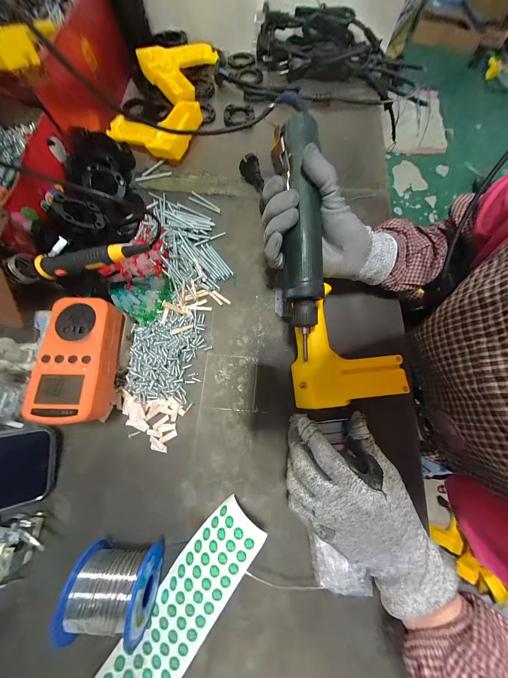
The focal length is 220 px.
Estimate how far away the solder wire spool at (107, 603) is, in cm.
20.1
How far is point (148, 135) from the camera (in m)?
0.370
